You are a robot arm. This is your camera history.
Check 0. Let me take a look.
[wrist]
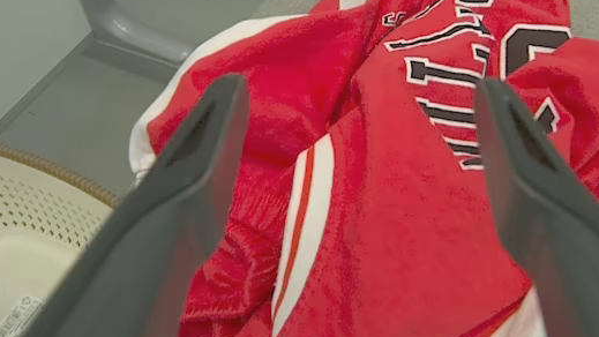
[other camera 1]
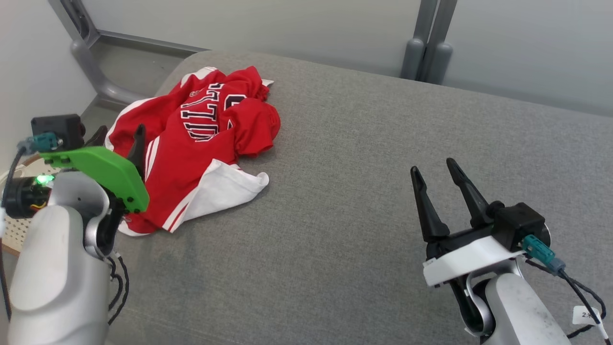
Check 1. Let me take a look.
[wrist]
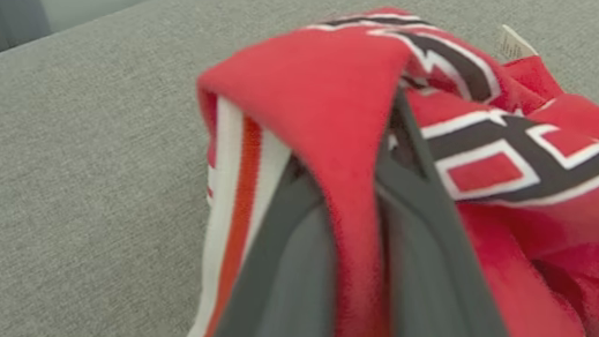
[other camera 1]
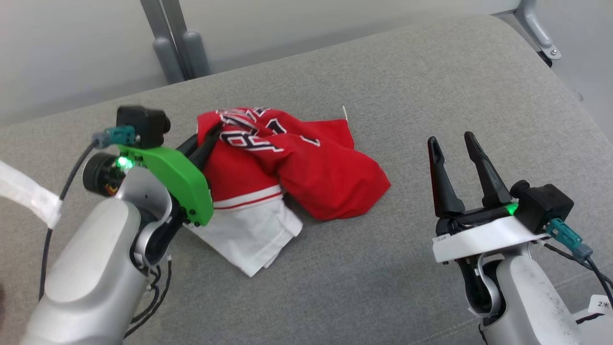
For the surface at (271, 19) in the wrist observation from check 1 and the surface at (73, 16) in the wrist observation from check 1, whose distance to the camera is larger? surface at (73, 16) in the wrist observation from check 1
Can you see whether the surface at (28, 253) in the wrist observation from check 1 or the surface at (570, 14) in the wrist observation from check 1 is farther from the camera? surface at (570, 14) in the wrist observation from check 1
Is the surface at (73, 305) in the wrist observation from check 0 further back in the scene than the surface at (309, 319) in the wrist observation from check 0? No.
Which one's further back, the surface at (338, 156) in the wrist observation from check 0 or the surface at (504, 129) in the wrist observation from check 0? surface at (338, 156) in the wrist observation from check 0
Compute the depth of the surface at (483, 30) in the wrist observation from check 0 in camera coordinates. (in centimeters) 27.9
